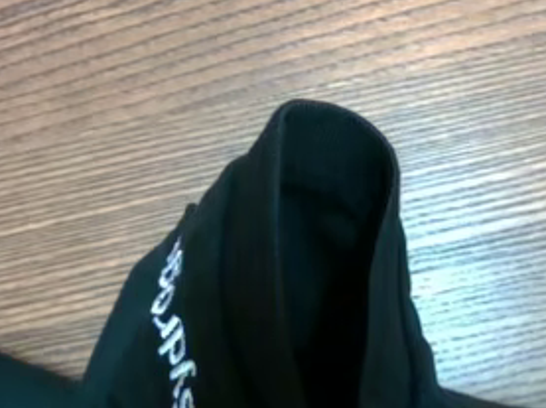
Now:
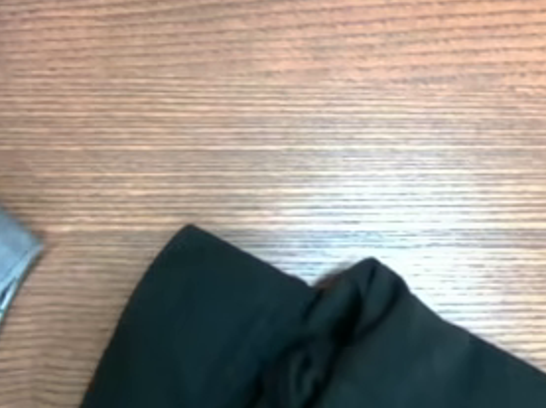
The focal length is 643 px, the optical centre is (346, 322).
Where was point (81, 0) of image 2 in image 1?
out of view
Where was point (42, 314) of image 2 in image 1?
out of view
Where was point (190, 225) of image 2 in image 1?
out of view
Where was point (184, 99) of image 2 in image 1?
out of view
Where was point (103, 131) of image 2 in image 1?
out of view
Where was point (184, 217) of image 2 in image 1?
out of view
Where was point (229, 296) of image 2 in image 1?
out of view
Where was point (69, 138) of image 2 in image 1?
out of view
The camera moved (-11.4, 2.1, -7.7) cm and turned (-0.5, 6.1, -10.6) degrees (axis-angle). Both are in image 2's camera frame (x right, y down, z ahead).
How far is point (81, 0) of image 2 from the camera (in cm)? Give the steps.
Same point in image 1: out of view, so can't triangulate
Estimated depth: about 32.6 cm
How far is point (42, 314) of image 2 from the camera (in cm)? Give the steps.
Same point in image 1: out of view, so can't triangulate
Estimated depth: about 31.9 cm
